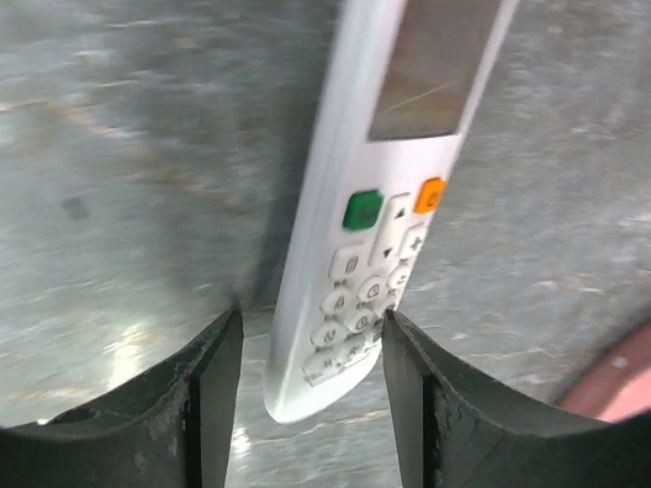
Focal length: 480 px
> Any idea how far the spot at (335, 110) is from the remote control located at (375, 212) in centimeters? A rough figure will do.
3 centimeters
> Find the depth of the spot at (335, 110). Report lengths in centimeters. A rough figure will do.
10 centimeters
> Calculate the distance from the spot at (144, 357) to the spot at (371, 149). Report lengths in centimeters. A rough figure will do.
10 centimeters
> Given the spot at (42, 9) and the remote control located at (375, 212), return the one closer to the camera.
the spot at (42, 9)
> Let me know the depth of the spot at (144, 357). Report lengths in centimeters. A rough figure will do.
15 centimeters
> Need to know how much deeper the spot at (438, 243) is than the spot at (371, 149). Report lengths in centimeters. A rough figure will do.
6 centimeters
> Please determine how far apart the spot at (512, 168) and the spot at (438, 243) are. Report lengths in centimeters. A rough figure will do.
3 centimeters
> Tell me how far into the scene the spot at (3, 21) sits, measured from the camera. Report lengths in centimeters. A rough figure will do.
9 centimeters
